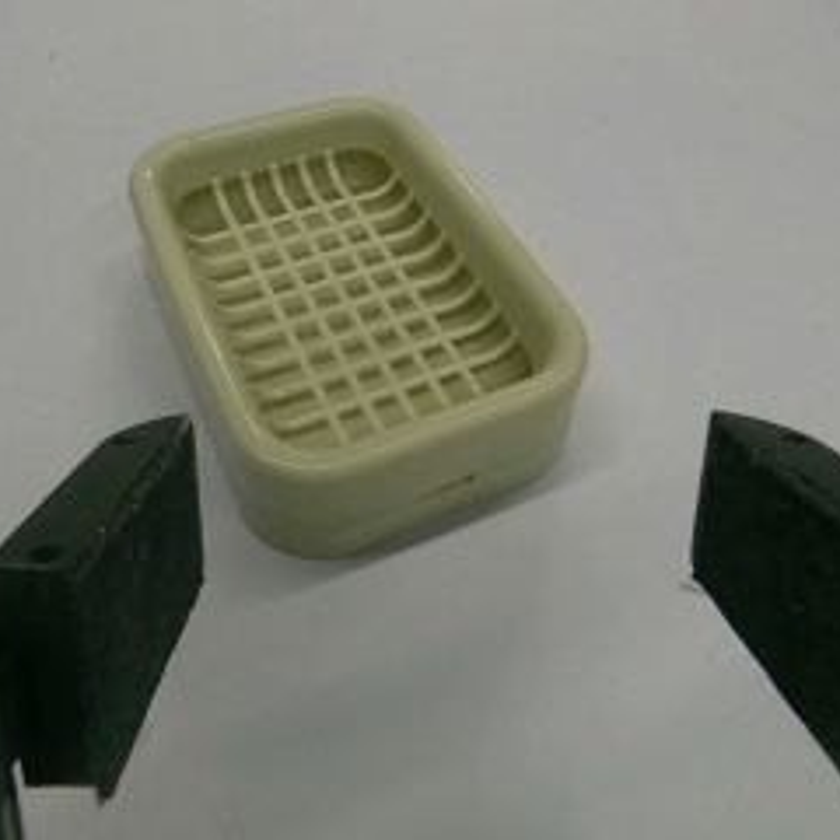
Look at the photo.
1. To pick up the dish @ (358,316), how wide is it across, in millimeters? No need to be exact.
86
